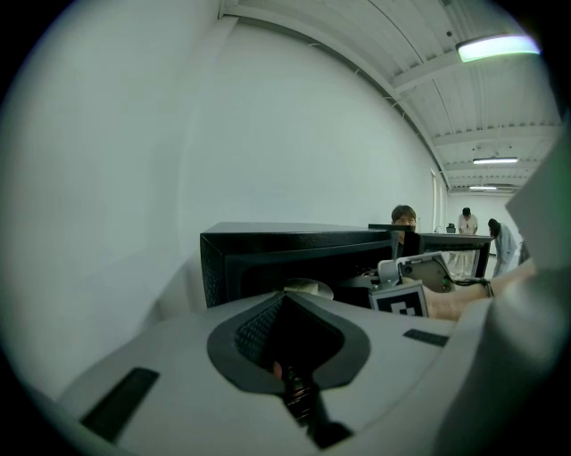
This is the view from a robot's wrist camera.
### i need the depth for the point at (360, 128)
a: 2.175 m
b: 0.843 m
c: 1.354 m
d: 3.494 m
b

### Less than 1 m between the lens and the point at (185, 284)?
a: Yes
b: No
a

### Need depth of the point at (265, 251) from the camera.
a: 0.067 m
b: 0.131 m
b

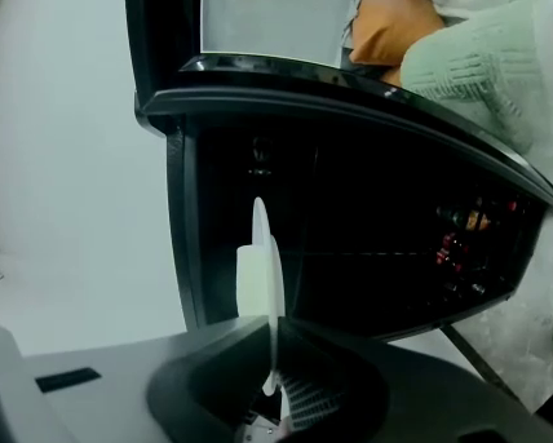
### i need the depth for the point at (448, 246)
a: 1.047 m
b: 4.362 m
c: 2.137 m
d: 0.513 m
d

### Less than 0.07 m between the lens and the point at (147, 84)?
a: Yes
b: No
b

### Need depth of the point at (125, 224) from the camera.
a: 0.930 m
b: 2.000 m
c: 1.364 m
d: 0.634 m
d

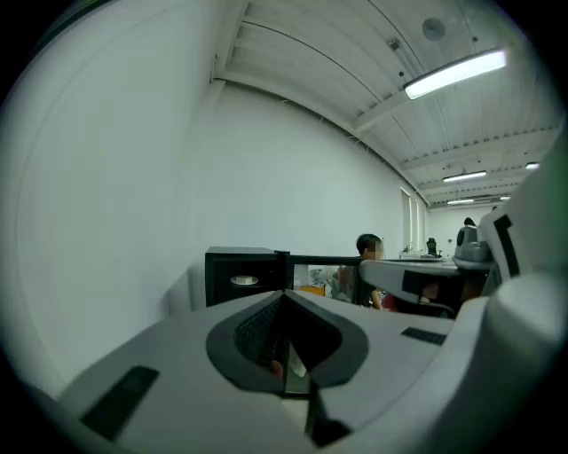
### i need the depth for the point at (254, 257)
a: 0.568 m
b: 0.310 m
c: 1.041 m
a

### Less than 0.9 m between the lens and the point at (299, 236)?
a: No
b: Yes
a

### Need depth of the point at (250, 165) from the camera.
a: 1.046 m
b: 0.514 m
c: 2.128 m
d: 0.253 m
a

